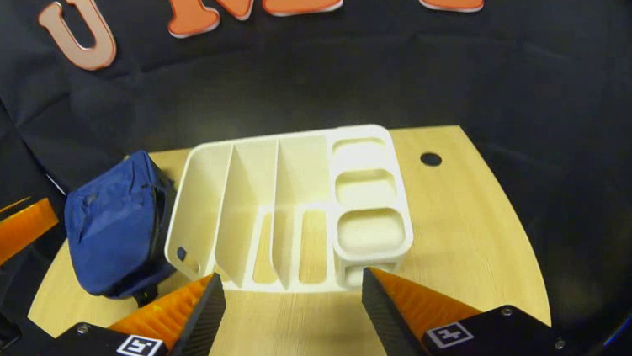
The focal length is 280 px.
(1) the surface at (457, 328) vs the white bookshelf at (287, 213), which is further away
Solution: white bookshelf at (287, 213)
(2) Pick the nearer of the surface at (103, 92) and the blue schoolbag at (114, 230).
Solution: blue schoolbag at (114, 230)
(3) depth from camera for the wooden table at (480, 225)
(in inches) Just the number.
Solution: 17.4
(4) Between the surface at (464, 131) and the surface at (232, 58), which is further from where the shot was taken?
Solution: surface at (464, 131)
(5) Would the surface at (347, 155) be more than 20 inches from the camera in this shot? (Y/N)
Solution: N
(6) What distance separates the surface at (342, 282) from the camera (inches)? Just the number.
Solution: 15.1
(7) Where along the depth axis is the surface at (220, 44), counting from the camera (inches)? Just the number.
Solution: 18.7
